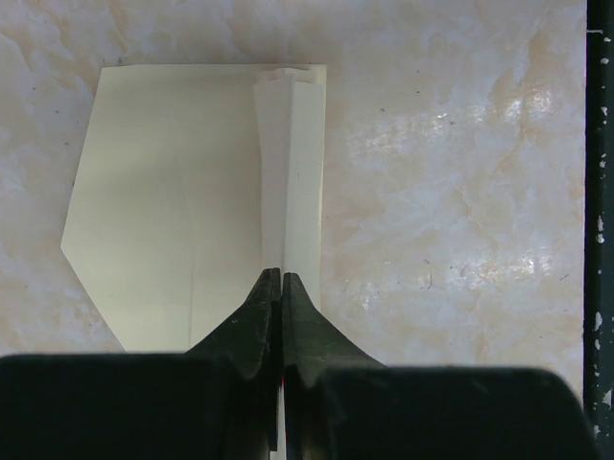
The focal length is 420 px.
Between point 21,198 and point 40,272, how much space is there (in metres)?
0.055

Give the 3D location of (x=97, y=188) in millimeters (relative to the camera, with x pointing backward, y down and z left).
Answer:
(-257, -27, 134)

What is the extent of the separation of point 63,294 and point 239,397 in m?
0.297

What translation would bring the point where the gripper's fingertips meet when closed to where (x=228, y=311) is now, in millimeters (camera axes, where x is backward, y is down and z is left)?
(-137, 38, 45)

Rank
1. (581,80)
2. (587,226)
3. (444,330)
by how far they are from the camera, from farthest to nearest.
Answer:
(444,330)
(587,226)
(581,80)

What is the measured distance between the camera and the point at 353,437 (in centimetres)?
3.0

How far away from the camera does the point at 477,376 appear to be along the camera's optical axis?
0.034 meters

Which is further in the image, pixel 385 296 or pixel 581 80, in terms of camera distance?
pixel 385 296

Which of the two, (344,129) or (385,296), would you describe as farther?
(385,296)

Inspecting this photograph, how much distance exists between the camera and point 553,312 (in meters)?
0.278

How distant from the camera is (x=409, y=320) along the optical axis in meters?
0.283

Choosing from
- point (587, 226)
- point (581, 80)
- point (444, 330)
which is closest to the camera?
point (581, 80)

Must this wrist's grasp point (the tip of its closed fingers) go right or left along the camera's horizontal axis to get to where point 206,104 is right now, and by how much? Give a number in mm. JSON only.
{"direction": "left", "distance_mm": 49}

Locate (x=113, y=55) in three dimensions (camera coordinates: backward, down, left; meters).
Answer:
(-0.230, -0.101, 0.111)

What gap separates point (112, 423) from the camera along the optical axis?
0.097 ft

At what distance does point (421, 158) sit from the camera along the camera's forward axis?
24.5 cm

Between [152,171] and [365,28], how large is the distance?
149mm

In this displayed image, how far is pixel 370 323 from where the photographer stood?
285 millimetres

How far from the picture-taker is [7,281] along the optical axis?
0.285m

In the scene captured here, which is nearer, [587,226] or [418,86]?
[418,86]

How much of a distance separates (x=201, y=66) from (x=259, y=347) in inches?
7.71

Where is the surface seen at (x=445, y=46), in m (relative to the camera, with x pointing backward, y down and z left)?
(-0.224, -0.098, -0.073)

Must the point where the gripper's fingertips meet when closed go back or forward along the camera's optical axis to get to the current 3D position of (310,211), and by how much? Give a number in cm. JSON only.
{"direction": "forward", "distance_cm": 10.8}

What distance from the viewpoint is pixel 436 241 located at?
26.3 cm

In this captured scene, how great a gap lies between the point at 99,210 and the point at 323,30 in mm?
177

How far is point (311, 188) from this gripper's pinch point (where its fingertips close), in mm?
112

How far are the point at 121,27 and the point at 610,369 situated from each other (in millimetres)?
377
